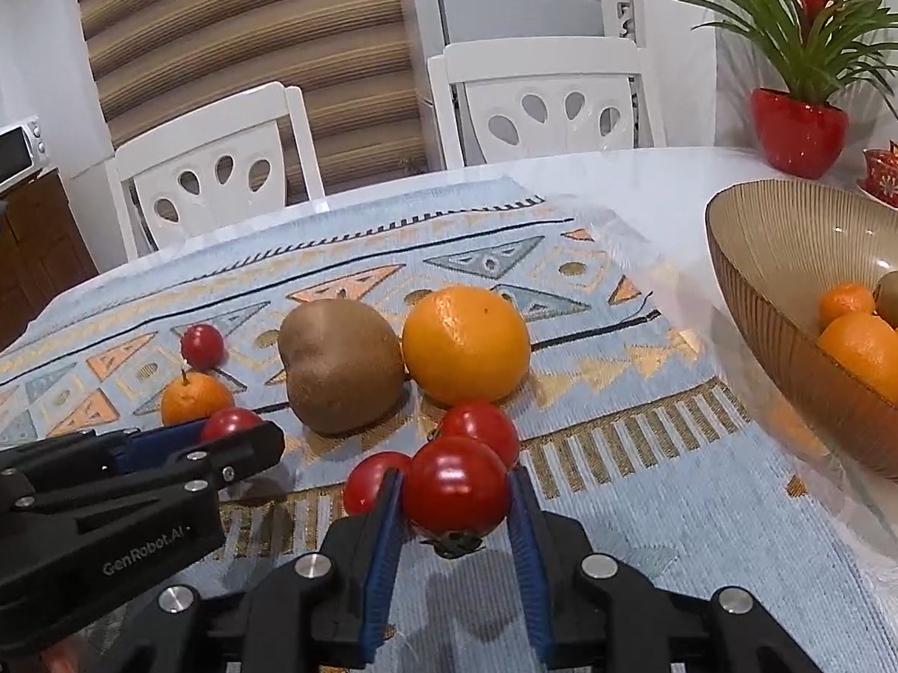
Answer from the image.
Q: Please state how far the orange near (467, 342) has to travel left/right, up/down and forward/back, in directions relative to the camera, to get to the kiwi near (340, 349).
A: left by 52 mm, down by 3 mm, back by 2 mm
Q: Hey, can you tell me if the kiwi is wider than 100 mm? (Y/N)
A: N
